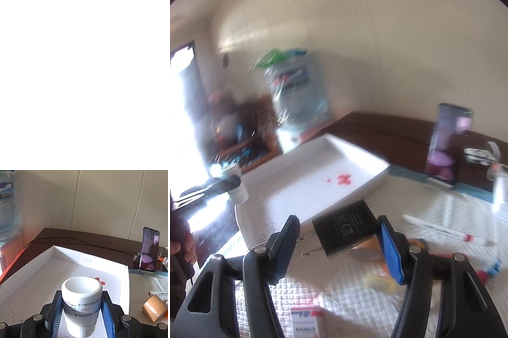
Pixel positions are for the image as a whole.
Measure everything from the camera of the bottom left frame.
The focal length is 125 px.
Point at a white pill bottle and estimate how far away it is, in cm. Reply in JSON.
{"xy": [82, 305], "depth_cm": 9.1}
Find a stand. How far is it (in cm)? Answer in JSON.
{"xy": [147, 271], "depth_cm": 40.4}
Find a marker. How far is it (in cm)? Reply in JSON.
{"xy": [163, 293], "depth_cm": 31.5}
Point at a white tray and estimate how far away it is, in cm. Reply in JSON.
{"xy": [18, 294], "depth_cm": 24.9}
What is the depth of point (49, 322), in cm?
7.0
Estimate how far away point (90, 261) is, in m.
0.39
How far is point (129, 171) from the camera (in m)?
0.55
